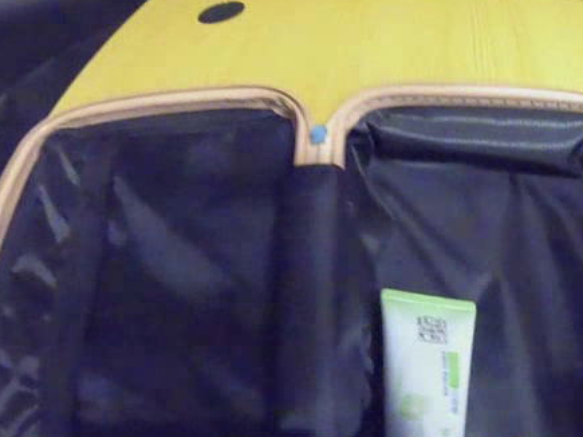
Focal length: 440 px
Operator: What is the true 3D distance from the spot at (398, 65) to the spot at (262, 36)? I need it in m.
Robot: 0.136
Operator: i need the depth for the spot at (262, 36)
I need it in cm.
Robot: 37.8
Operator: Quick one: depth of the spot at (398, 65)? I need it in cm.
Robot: 33.6
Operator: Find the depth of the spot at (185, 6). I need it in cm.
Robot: 43.3
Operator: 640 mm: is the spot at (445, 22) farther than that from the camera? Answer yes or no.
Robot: No
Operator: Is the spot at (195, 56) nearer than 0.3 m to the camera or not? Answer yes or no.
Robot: No
